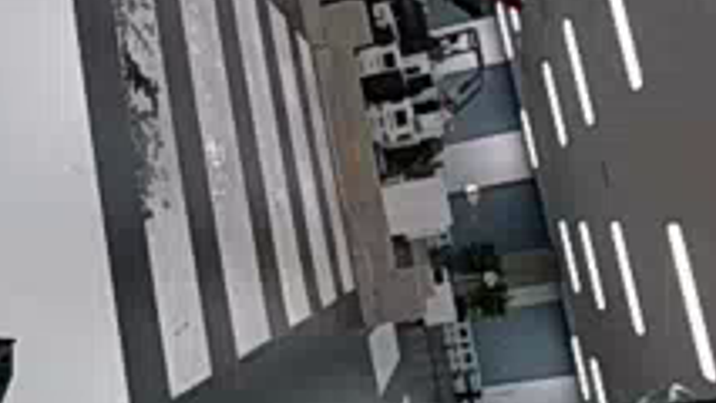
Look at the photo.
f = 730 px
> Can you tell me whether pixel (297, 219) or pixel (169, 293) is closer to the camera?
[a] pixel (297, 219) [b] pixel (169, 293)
[b] pixel (169, 293)
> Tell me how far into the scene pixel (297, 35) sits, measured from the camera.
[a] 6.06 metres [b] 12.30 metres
[a] 6.06 metres
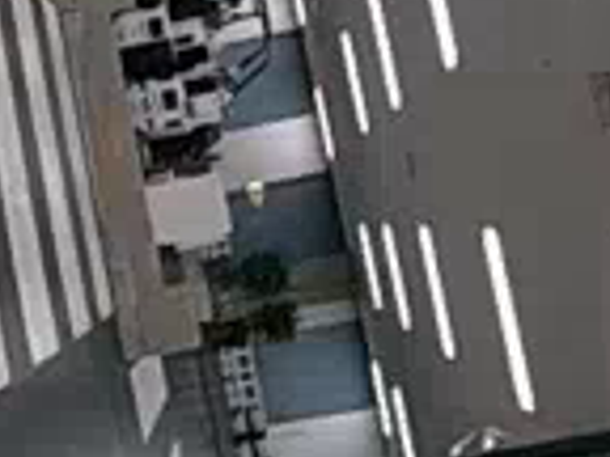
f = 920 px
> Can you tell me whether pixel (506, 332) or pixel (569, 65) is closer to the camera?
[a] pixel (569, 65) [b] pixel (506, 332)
[a] pixel (569, 65)
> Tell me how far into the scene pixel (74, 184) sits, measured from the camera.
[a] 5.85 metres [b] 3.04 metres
[a] 5.85 metres
